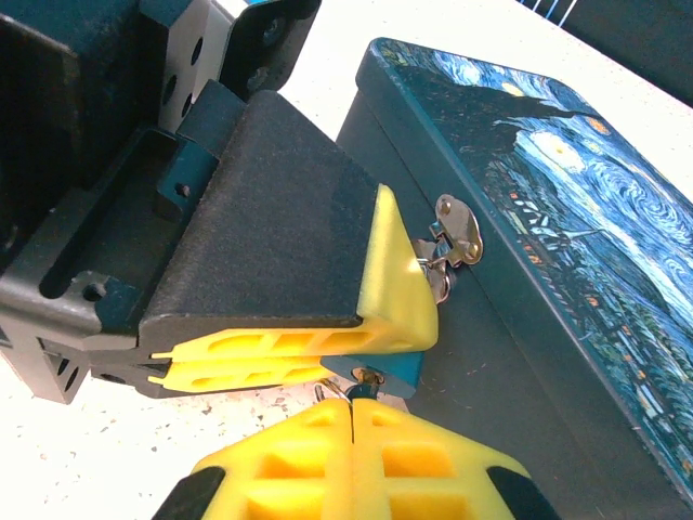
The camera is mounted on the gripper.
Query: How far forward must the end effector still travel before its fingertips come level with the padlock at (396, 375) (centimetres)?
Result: 1.3 cm
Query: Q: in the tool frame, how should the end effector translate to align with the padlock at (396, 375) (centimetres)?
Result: right by 1.0 cm, up by 0.2 cm
